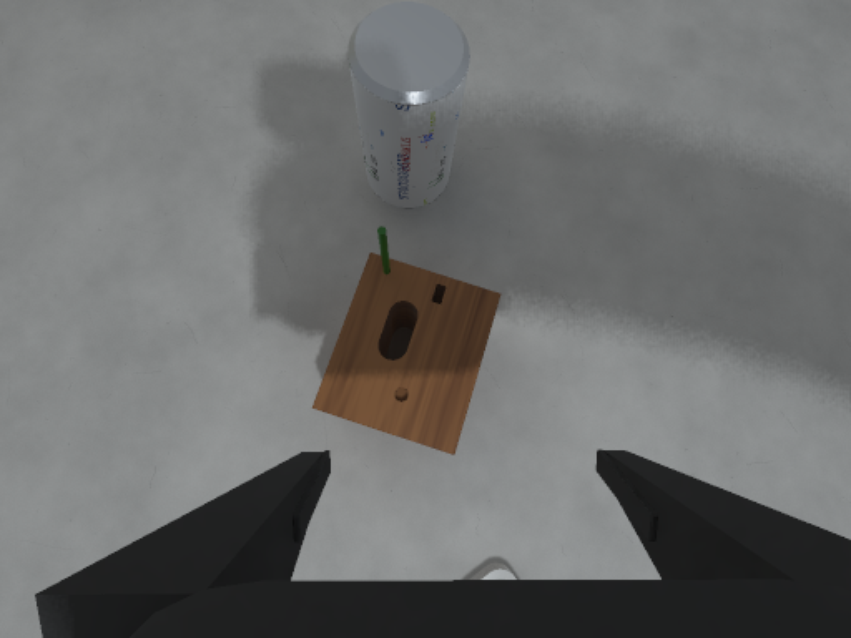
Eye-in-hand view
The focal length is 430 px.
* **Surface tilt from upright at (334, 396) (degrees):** 90 degrees
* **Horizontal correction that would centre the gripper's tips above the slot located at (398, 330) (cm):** 6.4 centimetres
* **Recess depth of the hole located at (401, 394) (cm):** 0.6 centimetres
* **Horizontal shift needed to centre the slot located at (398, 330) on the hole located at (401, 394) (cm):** 3.6 centimetres
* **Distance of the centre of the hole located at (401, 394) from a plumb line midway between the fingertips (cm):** 3.1 centimetres
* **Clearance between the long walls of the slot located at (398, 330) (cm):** 1.7 centimetres
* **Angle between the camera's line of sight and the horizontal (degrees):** 77 degrees
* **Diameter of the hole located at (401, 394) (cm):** 0.8 centimetres
